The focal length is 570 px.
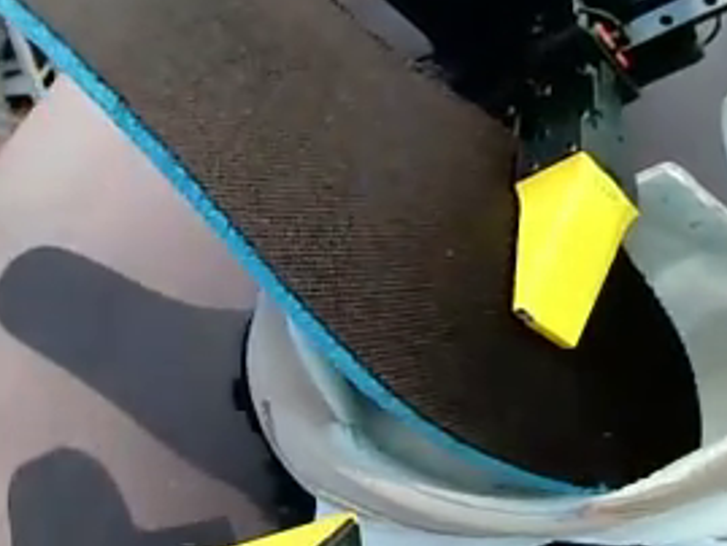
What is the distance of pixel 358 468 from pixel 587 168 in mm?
88

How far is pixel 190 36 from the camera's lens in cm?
9.0

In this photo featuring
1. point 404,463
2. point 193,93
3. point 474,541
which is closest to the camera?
point 193,93

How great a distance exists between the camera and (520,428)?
0.11m

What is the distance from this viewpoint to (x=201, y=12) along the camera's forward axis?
9.3 centimetres

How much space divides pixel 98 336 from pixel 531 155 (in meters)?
0.23

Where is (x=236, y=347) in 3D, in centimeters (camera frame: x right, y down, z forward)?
(-5.9, 3.2, 25.5)

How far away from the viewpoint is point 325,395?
0.431 ft

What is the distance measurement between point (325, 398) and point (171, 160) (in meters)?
0.07

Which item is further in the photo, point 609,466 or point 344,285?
point 609,466

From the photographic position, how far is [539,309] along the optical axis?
11.6 cm

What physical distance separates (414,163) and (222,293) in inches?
7.10

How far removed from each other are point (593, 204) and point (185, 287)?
214 millimetres

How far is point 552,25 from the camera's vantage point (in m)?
0.15

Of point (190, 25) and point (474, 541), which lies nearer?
point (190, 25)

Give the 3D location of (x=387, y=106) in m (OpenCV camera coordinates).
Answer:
(0.004, -0.034, 0.116)

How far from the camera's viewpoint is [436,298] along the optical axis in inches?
4.17

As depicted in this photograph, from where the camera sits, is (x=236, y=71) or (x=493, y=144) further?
(x=493, y=144)

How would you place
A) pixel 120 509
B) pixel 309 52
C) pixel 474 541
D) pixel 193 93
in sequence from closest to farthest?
pixel 193 93 < pixel 309 52 < pixel 474 541 < pixel 120 509

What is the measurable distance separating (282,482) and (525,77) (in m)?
0.17

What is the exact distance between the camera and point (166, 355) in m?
0.26

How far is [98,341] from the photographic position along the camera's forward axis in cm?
26.7

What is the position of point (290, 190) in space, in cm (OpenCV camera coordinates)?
(-1.3, -1.3, 9.4)
